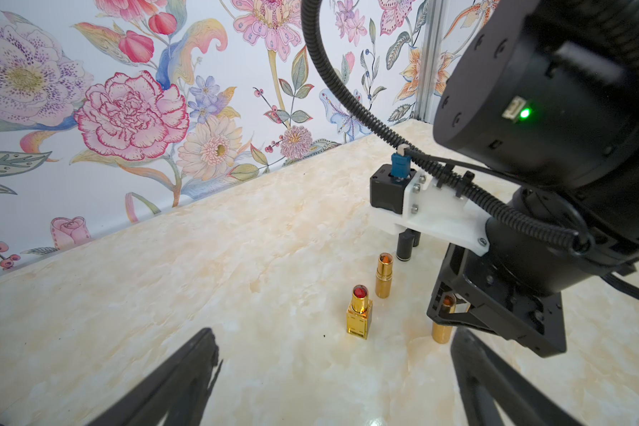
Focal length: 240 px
Tell me which way, left or right, the TCP should go for the gold lipstick located at x=360, y=305.
(A) right
(B) left
Answer: A
How far forward must the end effector still travel before its fingertips draw even with the gold lipstick located at x=360, y=305?
(A) 5 cm
(B) 11 cm
Answer: B
